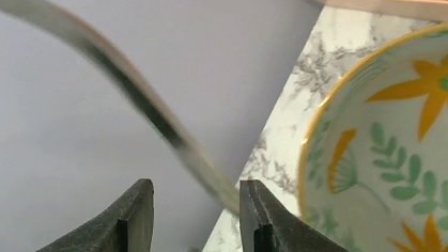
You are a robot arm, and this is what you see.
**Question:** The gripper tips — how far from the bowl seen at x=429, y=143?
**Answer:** 125mm

